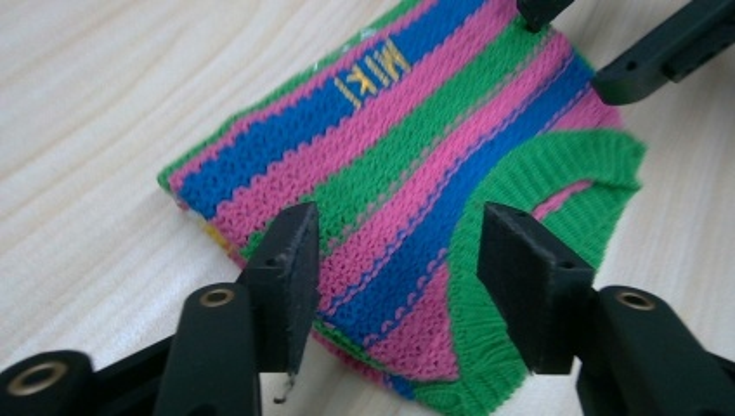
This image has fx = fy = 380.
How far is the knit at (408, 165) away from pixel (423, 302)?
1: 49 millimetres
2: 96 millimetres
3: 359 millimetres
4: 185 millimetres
1
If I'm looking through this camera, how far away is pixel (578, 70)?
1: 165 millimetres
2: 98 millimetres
1
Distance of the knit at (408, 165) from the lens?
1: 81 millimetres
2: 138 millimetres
2
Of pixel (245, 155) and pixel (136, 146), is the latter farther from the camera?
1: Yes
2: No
1
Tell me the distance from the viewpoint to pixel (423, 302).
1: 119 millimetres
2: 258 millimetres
1
